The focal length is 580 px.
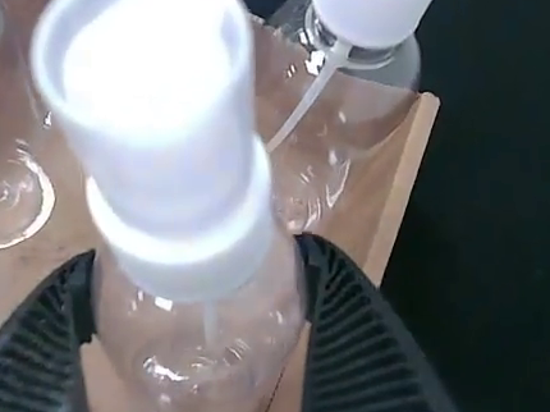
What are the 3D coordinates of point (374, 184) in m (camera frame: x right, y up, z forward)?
(0.030, 0.007, 0.182)

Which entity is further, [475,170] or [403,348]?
[475,170]

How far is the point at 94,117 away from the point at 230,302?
5.4 cm

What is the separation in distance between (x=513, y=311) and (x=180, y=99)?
18.1cm

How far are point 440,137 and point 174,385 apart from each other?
166mm

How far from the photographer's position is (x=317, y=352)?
102 mm

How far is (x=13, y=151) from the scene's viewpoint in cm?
19.9

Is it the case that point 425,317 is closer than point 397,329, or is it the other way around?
point 397,329

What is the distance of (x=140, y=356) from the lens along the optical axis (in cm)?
11.1

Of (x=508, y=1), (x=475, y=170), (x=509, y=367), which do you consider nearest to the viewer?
(x=509, y=367)

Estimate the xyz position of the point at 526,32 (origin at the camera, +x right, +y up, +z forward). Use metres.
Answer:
(0.116, 0.080, 0.277)

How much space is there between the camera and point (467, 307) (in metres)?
0.210

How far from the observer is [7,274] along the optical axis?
18.3 cm

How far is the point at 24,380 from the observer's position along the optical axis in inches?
3.49

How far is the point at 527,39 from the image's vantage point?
0.275m

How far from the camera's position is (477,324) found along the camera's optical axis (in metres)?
0.207

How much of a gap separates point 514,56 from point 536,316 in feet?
0.395

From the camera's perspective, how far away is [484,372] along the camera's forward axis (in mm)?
200

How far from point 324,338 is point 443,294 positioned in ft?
0.385

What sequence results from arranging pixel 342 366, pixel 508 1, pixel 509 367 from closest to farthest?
pixel 342 366, pixel 509 367, pixel 508 1

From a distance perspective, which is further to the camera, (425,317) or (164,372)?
(425,317)

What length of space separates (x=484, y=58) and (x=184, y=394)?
0.212 meters

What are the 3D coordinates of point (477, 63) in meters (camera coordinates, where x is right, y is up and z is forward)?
(0.089, 0.063, 0.263)
